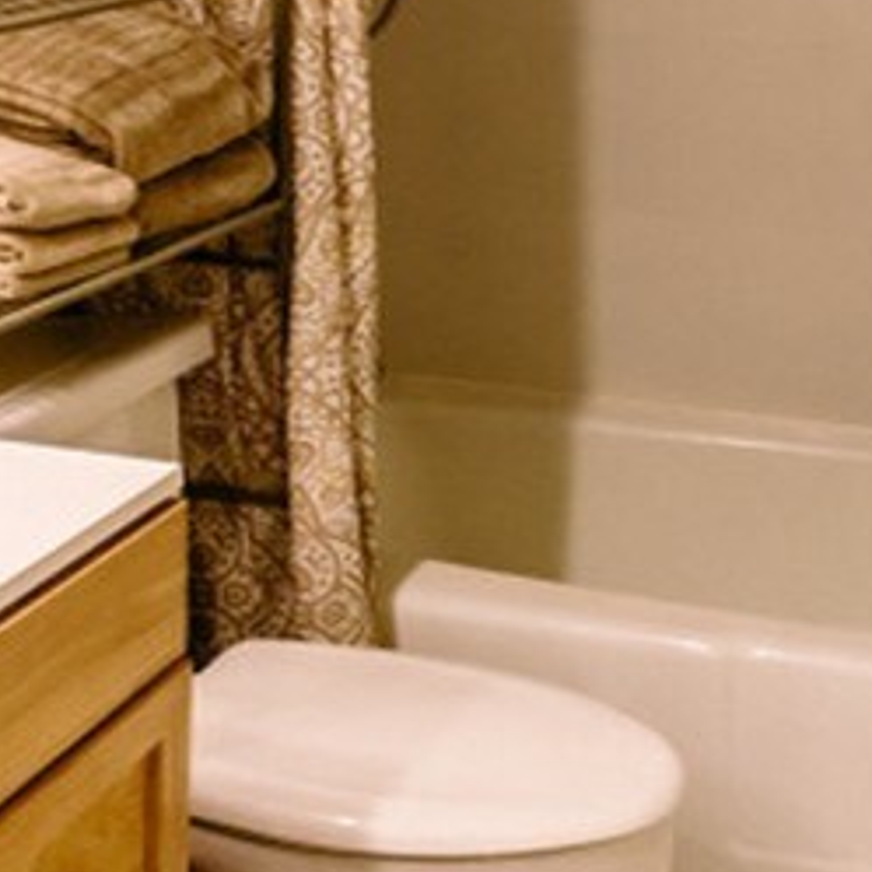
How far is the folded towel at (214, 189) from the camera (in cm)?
215.8
